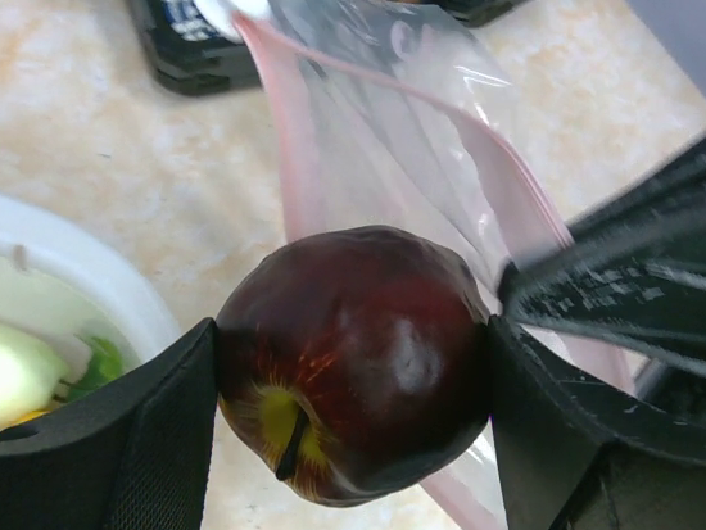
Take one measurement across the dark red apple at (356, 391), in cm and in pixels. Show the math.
Actual span ≈ 6.3 cm
Endpoints: (338, 231), (369, 500)
Span in pixels = √((369 − 338)² + (500 − 231)²) = 271 px
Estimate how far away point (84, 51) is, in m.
0.371
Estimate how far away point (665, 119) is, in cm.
54.0
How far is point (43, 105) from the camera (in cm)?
35.2
